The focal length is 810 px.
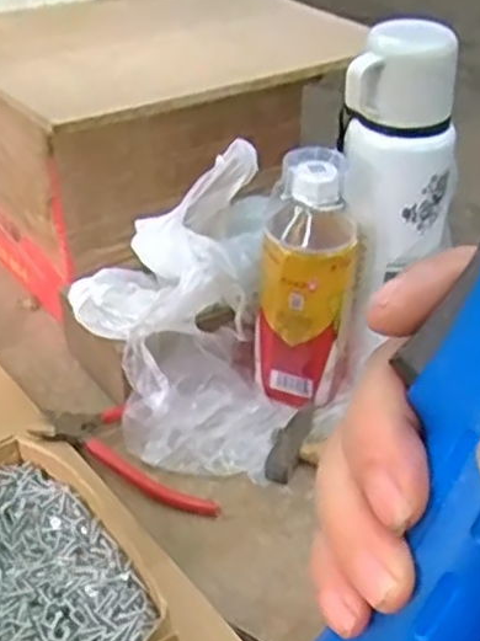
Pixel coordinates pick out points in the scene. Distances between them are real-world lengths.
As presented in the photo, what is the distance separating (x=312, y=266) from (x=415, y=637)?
0.400m

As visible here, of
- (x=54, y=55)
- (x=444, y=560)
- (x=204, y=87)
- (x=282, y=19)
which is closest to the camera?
(x=444, y=560)

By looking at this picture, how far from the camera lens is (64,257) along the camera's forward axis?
0.638 metres

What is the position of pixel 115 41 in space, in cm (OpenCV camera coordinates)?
(-9.3, -21.0, 65.4)

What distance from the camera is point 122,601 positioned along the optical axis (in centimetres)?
41.8

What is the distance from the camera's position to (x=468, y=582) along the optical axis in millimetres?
155

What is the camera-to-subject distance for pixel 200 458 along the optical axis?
1.848 ft

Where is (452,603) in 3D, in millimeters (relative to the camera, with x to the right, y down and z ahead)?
(43, 58, 158)

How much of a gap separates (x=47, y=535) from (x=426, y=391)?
35.2 cm

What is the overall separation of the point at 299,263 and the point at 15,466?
0.222 meters

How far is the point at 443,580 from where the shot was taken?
15.7 cm

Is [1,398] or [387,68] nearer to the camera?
[387,68]

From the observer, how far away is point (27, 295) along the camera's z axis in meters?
0.728

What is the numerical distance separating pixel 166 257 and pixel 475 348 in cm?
45.1

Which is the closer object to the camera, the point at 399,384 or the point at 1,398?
the point at 399,384

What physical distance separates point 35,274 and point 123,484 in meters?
0.246

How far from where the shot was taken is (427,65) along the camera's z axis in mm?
517

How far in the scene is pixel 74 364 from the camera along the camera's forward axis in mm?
659

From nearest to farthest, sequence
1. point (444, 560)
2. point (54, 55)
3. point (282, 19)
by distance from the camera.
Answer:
point (444, 560) → point (54, 55) → point (282, 19)

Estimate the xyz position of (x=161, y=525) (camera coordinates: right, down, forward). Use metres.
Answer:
(-0.051, 0.134, 0.522)

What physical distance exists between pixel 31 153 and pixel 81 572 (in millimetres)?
310

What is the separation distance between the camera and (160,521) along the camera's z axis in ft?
1.725

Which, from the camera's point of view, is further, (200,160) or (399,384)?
(200,160)
